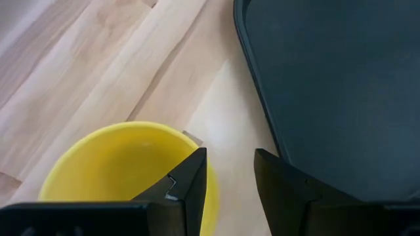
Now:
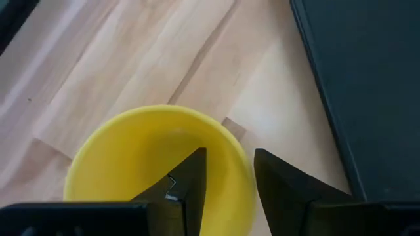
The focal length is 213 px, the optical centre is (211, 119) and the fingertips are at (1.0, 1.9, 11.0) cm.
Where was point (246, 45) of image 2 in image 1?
[201, 65]
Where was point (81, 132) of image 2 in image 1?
[31, 149]
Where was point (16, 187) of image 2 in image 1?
out of view
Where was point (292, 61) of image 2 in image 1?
[240, 80]
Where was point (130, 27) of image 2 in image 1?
[88, 45]
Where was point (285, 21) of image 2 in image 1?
[233, 47]
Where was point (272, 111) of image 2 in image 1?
[225, 123]
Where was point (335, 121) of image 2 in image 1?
[275, 128]
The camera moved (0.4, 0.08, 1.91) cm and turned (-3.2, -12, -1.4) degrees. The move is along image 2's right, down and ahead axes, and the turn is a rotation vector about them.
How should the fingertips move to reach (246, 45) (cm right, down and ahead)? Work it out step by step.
In image 1: (201, 65)
Lens distortion: small
Corrected for the turn = (201, 65) rotated by (3.2, 12, 1.4) degrees = (248, 52)
Parallax in y = 52 - 45 = 7 px, too small to triangulate
Depth by eye ≈ 20.4 cm
Right of the camera = (x - centre x) · depth / focal length = (246 - 211) · 20.4 / 213 = 3.4 cm
Down from the camera = (y - centre y) · depth / focal length = (45 - 119) · 20.4 / 213 = -7.1 cm
Offset = (right, down, depth) - fingertips = (3.4, -7.1, 20.4) - (1.0, 1.9, 11.0) = (2.4, -9.0, 9.4) cm
Between the fingers? no
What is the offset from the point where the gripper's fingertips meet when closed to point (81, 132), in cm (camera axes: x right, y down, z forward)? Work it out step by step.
In image 1: (31, 149)
Lens distortion: small
Corrected for the turn = (31, 149) rotated by (3.2, 12, 1.4) degrees = (97, 130)
Parallax in x = 97 - 81 = 16 px
Pixels from centre = 97 - 211 = -114 px
Depth = (focal length · move right - pixels from centre · move ahead) / parallax = (213 · 0.4 - (-114) · 1.91) / 16 = (85.2 - (-217.74)) / 16 = 302.94 / 16 = 18.9 cm
Right of the camera ≈ -11.7 cm
Down from the camera ≈ 1.1 cm
Offset = (right, down, depth) - fingertips = (-11.7, 1.1, 18.9) - (1.0, 1.9, 11.0) = (-12.7, -0.8, 7.9) cm
Between the fingers? no
